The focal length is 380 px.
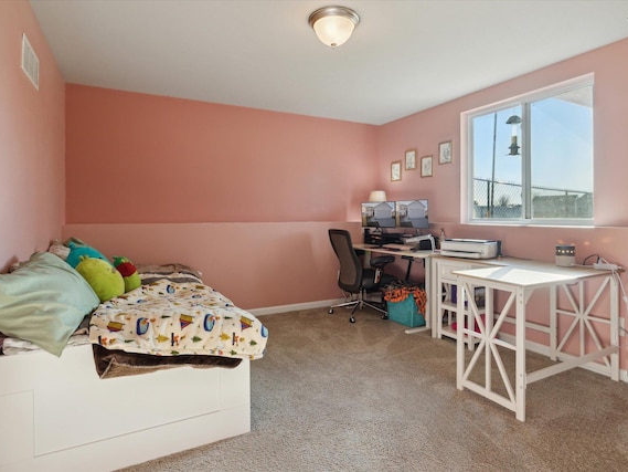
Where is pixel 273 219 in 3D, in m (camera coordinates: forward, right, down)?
(4.62, -0.50, -0.20)

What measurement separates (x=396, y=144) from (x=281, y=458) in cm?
406

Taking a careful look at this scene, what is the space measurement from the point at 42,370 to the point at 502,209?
3.83 meters

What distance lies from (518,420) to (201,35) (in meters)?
3.16

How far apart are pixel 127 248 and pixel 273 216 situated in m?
1.65

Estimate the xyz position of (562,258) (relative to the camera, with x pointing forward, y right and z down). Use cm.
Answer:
(277, 182, 16)

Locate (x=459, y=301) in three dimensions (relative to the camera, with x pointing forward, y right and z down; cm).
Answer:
(252, 97, 43)

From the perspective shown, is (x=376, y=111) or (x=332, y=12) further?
(x=376, y=111)

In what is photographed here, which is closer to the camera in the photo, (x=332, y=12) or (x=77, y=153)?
(x=332, y=12)

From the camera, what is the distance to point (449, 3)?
7.49ft

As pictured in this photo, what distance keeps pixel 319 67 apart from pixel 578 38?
192 centimetres

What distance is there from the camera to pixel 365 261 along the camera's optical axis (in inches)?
191

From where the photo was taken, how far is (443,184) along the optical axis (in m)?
4.25

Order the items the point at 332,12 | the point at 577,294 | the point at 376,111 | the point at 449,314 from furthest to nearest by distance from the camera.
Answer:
1. the point at 376,111
2. the point at 449,314
3. the point at 577,294
4. the point at 332,12

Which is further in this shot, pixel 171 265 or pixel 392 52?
pixel 171 265

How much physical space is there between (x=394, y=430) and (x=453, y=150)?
306 centimetres

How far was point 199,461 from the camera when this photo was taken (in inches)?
70.0

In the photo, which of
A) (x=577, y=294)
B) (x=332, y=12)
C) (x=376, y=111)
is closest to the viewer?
(x=332, y=12)

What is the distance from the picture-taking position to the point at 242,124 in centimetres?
439

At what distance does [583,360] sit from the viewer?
242 cm

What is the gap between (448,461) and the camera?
177cm

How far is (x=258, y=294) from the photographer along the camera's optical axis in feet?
14.4

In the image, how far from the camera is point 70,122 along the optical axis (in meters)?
3.63
